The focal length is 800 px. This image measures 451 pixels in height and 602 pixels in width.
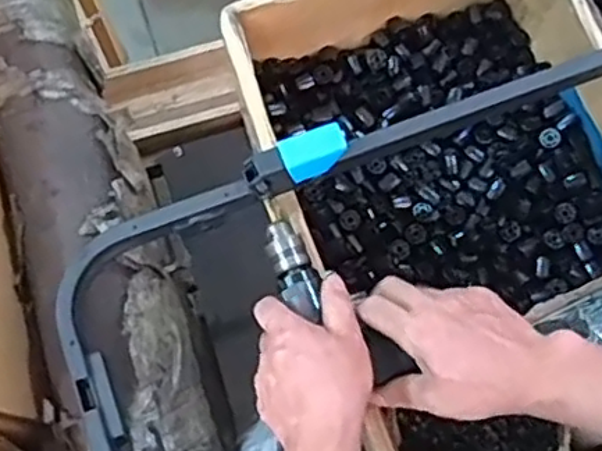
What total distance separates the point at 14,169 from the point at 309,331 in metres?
0.325

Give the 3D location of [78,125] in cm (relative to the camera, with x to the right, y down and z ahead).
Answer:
(-20.4, -9.1, 74.1)

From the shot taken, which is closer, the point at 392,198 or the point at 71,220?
the point at 71,220

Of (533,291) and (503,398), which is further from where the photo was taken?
(533,291)

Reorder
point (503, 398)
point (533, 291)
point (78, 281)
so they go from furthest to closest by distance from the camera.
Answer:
point (533, 291)
point (78, 281)
point (503, 398)

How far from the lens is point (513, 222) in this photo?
82.8 cm

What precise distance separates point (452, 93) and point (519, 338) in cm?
36.4

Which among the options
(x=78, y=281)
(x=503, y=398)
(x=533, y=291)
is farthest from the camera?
(x=533, y=291)

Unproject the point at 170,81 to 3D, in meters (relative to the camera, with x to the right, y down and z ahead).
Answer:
(-0.161, -0.177, 0.997)

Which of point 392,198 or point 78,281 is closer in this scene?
point 78,281

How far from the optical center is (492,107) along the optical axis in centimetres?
71.6

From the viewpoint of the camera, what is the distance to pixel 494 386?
56.1 centimetres

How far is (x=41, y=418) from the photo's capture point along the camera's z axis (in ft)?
2.161

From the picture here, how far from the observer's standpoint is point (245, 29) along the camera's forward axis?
0.787 metres

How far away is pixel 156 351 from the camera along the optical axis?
66.6 centimetres

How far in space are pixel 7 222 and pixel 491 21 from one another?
1.850 ft

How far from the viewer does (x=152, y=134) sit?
0.925 meters

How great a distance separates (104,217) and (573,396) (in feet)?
1.349

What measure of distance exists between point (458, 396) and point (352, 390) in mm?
78

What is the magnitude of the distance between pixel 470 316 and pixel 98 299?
0.301m

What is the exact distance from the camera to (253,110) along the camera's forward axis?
2.441 feet

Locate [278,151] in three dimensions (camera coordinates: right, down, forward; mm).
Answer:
(-18, -60, 649)

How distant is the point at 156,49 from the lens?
1777 millimetres
